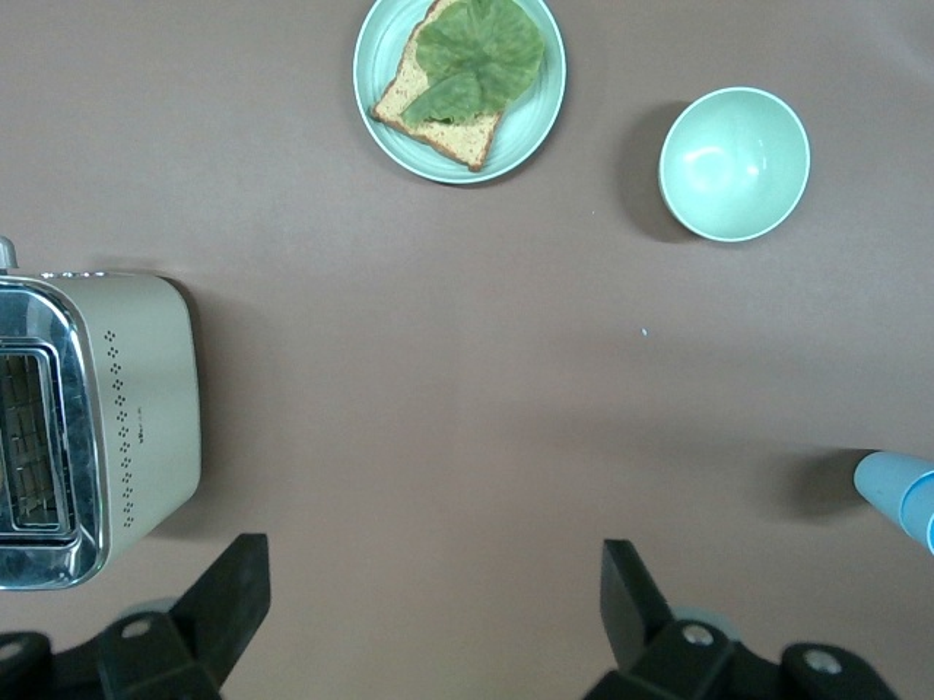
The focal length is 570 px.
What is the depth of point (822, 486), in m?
0.609
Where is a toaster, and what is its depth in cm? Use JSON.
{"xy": [98, 375], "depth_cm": 43.3}
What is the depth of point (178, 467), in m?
0.550
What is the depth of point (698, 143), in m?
0.540
